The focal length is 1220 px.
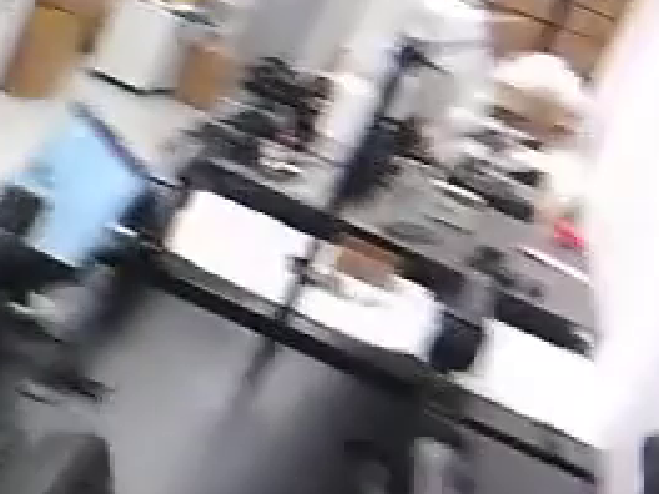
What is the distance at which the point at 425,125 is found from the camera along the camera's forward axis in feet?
9.74

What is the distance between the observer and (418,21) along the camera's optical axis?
2808 mm

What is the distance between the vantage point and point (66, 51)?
5351mm

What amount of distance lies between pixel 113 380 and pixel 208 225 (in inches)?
31.70

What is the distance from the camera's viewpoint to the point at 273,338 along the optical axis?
197.3 cm

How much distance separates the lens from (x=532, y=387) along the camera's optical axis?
220.1 centimetres

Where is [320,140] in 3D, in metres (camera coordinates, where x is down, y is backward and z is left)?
(-0.265, -3.025, 0.022)

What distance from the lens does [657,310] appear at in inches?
84.23

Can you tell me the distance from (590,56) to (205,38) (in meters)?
1.94

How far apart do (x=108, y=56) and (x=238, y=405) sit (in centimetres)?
418.7

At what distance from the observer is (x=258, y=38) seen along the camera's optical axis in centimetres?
626.7

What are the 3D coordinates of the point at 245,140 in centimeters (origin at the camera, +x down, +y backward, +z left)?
(-22.6, -258.3, 17.8)

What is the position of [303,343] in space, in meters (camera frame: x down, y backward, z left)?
(0.157, -2.006, 0.043)

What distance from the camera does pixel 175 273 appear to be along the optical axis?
6.763ft

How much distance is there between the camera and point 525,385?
7.232ft

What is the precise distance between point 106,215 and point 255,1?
481.3 centimetres
